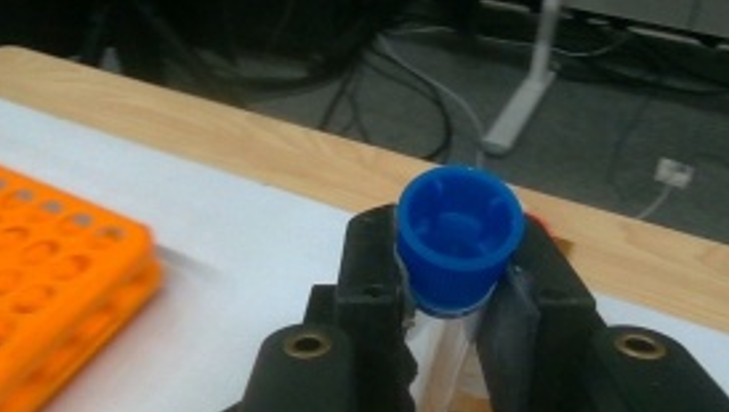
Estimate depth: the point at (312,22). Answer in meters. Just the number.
1.575
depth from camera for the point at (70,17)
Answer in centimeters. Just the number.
147.5
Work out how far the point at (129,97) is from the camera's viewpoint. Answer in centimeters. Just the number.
53.3
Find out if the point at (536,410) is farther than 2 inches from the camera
yes
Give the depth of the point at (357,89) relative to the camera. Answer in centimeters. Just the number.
173.6
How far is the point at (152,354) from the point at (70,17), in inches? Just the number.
56.6
